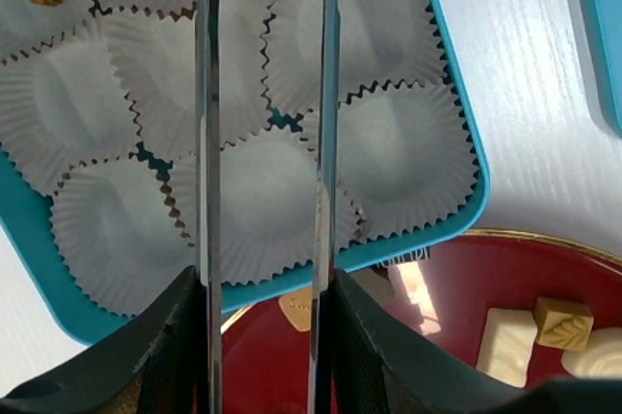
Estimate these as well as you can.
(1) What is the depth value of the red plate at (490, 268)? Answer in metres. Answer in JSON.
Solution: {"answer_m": 0.267}
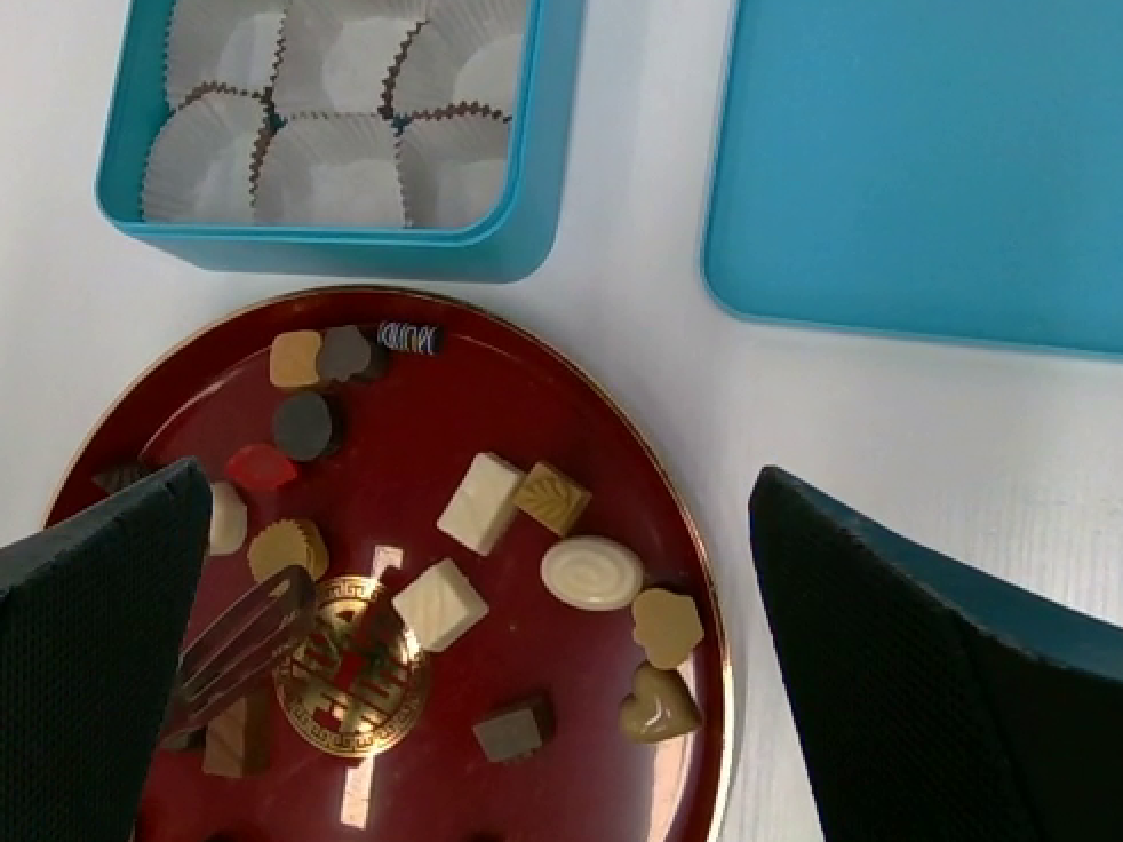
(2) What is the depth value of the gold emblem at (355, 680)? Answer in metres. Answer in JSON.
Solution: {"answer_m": 0.354}
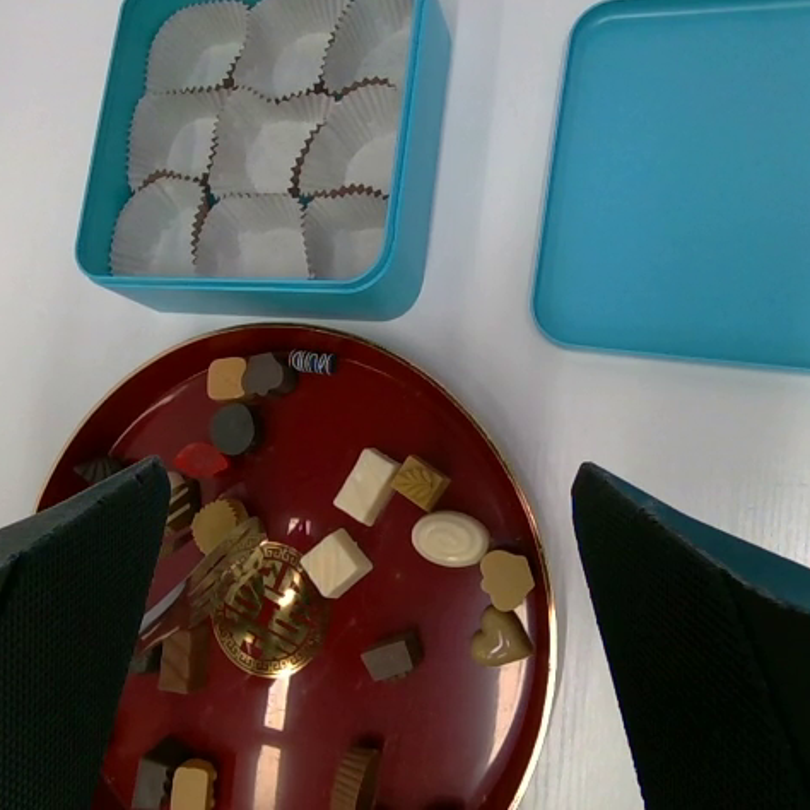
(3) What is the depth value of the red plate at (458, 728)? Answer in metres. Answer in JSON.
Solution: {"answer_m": 0.314}
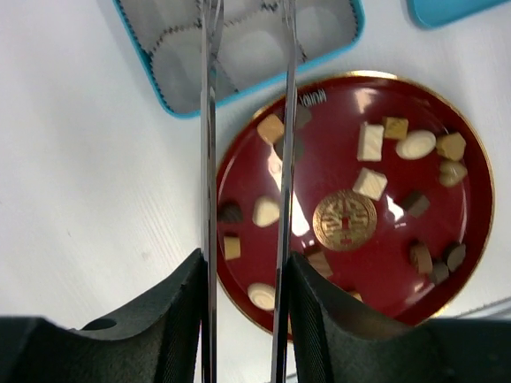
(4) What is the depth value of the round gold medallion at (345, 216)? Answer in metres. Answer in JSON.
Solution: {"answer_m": 0.380}
